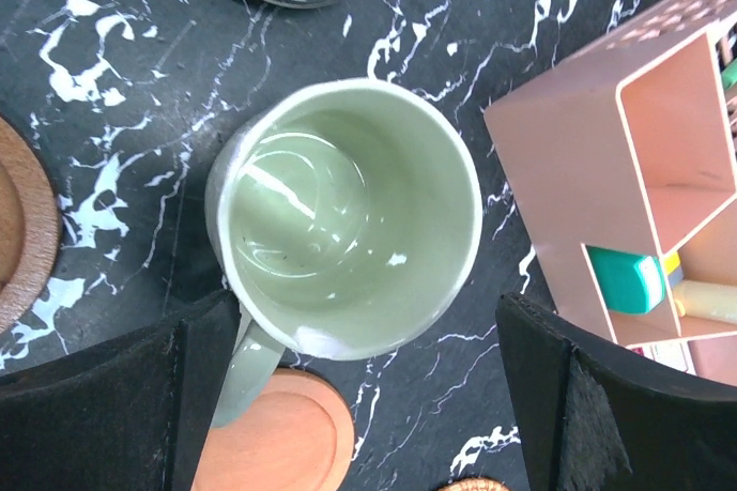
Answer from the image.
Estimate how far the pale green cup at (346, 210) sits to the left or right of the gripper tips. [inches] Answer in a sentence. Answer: Taken left-right from the claw, the pale green cup at (346, 210) is located 0.4 inches left.
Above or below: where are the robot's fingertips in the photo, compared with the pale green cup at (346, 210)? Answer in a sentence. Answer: In the photo, the robot's fingertips are below the pale green cup at (346, 210).
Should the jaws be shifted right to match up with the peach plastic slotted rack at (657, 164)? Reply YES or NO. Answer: YES
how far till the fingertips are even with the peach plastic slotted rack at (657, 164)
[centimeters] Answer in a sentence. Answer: The forward offset of the peach plastic slotted rack at (657, 164) from the gripper's fingertips along the gripper's axis is 11.5 centimeters.
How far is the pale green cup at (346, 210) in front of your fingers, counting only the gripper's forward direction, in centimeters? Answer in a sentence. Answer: Projected onto the approach axis, the distance from the fingertips to the pale green cup at (346, 210) comes to 6.6 centimeters.
